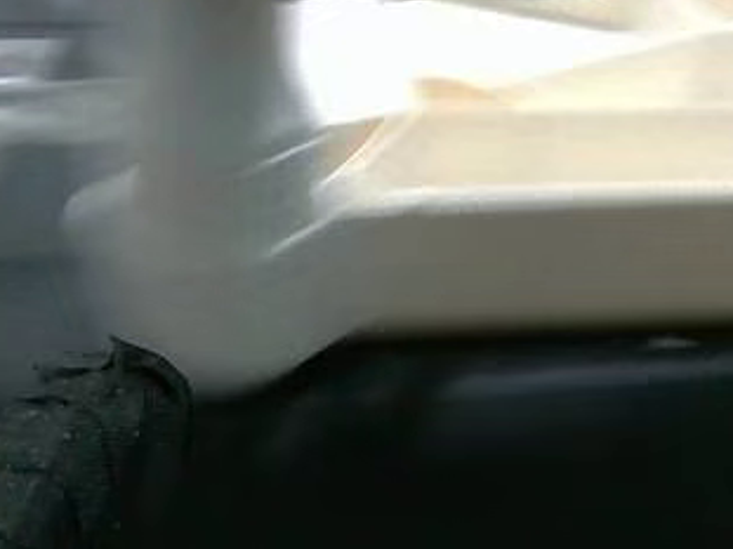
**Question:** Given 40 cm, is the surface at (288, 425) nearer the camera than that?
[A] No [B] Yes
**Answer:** B

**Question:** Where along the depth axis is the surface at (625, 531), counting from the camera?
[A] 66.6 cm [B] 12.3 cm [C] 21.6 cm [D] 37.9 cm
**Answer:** C

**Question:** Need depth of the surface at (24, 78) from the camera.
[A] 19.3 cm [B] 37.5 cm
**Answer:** B

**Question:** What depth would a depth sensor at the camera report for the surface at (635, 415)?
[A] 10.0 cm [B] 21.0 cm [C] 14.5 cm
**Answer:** B

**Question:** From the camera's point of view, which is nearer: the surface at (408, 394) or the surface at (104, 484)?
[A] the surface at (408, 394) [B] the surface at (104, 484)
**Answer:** B

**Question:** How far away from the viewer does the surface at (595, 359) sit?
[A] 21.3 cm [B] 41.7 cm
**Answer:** A

